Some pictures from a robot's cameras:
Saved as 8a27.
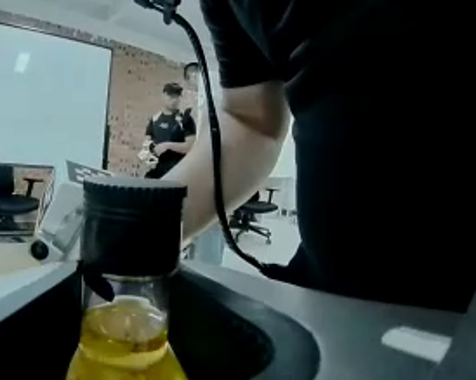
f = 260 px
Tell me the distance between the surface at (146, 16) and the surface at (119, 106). Roughly 1.41 meters
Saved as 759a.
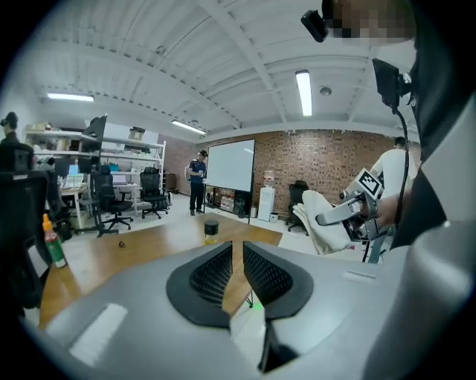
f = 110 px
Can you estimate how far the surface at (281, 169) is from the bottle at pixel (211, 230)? Roughly 3.08 meters
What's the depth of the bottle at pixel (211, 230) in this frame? Roughly 0.23 meters
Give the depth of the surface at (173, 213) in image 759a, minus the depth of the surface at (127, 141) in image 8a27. -0.63 meters
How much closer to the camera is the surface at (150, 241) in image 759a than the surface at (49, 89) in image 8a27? 0.85 meters
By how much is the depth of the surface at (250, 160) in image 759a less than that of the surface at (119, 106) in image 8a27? 1.23 meters
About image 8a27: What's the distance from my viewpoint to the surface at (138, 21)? Roughly 3.09 meters
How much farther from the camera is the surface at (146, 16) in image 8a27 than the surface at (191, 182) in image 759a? 0.48 meters
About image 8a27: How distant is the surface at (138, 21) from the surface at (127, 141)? Roughly 1.80 meters
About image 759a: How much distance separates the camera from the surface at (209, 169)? Roughly 2.38 meters
